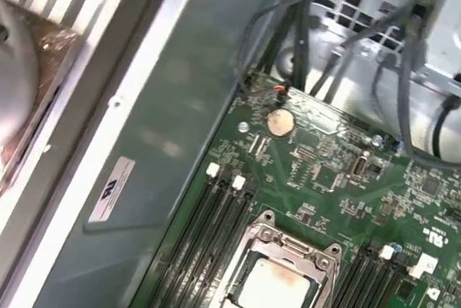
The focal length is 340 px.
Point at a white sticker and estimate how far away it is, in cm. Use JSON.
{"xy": [116, 181], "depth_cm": 14.2}
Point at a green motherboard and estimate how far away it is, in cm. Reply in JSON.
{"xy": [424, 252], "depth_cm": 24.9}
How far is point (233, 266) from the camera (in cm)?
24.8
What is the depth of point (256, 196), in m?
0.25
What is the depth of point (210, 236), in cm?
24.8
